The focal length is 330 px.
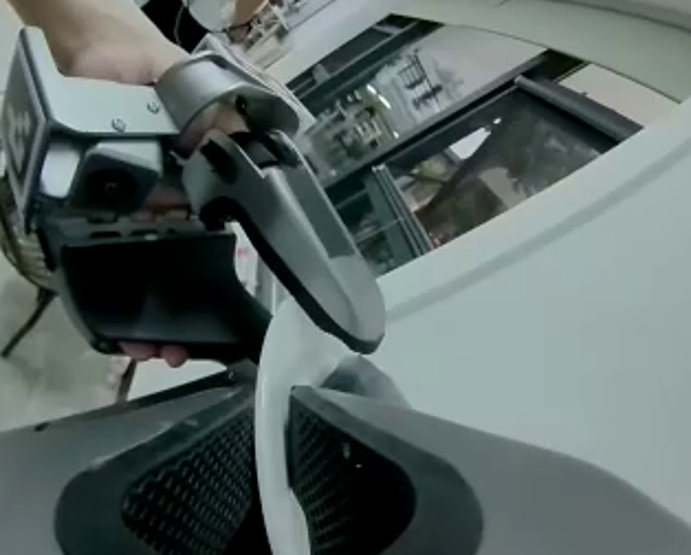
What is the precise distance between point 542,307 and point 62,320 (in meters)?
1.285

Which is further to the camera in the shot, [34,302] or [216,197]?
[34,302]

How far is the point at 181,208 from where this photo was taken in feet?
0.474

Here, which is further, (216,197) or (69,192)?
(216,197)

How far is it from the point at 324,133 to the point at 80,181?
2.275m

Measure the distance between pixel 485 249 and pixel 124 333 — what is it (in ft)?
2.051

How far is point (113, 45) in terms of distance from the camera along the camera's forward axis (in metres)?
0.112

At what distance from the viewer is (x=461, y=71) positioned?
159.0 cm

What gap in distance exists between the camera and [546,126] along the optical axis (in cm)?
111.3

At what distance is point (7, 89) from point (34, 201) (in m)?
0.052

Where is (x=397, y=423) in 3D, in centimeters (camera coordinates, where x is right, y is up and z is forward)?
(1.5, -4.0, 9.0)

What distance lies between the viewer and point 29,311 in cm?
75.7

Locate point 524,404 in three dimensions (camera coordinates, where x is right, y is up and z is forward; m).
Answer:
(0.257, -0.181, 0.456)

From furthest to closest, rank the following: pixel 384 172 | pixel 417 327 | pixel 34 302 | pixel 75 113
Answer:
pixel 384 172, pixel 34 302, pixel 417 327, pixel 75 113

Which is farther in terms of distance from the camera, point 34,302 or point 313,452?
point 34,302

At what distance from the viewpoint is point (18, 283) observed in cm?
74.6

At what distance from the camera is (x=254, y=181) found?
125 millimetres

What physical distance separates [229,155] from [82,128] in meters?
0.059

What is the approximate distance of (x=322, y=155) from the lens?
6.511 feet

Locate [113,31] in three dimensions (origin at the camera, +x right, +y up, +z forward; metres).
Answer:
(-0.112, 0.122, 0.113)

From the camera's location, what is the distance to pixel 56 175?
0.085 m

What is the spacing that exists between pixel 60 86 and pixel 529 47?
6.240 feet

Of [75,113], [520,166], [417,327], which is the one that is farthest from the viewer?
[520,166]
